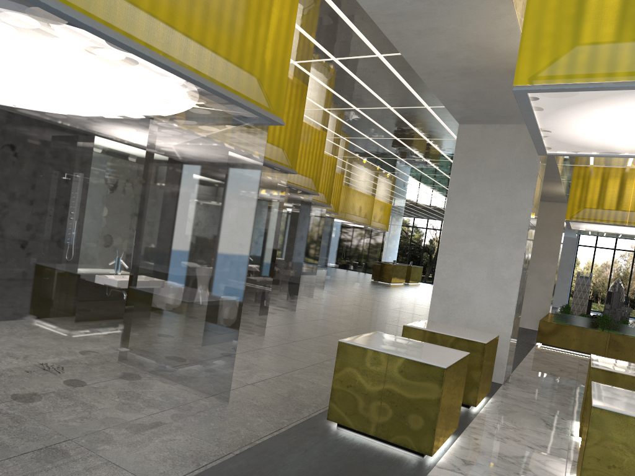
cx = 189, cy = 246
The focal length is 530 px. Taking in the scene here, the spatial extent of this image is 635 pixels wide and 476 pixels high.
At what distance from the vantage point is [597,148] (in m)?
7.16

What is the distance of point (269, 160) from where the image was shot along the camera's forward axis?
1130 centimetres

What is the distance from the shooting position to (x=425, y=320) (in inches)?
401

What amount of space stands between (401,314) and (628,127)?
51.5 feet

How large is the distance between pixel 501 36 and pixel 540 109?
1.69m

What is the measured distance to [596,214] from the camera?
1637cm

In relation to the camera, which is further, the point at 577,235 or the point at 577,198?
the point at 577,235

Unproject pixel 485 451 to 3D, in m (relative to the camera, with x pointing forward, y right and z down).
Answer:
(6.80, 3.80, 2.64)

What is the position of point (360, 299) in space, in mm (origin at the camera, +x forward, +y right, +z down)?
(24785, 8031, 2483)

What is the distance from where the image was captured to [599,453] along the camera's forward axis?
518cm

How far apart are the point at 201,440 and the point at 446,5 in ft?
19.1

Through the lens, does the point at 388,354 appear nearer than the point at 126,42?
No

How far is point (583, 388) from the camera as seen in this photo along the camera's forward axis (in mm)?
11629

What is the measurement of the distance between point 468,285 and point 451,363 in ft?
19.2

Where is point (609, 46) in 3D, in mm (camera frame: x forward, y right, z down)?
(4814, 3836, -1819)

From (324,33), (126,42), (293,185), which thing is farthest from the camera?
(293,185)

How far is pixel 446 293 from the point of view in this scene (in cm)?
1162

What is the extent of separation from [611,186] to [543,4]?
47.8ft

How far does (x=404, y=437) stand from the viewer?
627 cm

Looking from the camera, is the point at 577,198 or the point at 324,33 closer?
the point at 324,33

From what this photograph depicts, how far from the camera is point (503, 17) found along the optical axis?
638 cm

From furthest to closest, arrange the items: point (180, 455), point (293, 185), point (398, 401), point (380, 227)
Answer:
point (380, 227), point (293, 185), point (398, 401), point (180, 455)

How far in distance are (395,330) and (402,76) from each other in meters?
8.45
